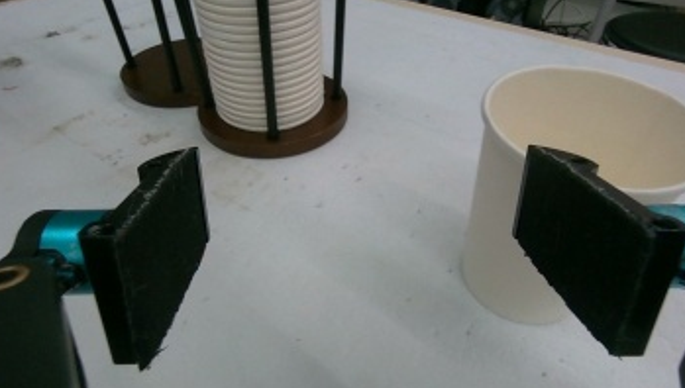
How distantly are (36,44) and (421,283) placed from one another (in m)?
0.444

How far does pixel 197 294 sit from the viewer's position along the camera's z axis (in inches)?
7.75

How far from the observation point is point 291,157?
27.5 cm

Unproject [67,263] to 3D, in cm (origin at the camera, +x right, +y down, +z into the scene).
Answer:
(-4.8, 1.2, 7.3)

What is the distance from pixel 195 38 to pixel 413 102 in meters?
0.162

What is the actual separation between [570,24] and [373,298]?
7.163 ft

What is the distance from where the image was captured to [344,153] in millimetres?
278

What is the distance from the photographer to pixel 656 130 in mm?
162

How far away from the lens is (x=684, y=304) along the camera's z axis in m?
0.197

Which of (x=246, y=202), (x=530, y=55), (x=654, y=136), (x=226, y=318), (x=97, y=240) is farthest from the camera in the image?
(x=530, y=55)

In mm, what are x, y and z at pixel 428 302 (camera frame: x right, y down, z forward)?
(39, 50, 195)

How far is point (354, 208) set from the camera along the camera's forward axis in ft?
0.791

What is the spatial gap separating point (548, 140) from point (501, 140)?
0.062 meters

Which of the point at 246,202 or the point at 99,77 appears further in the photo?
the point at 99,77

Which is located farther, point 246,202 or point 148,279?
point 246,202

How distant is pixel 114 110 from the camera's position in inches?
12.53

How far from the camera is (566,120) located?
0.602ft
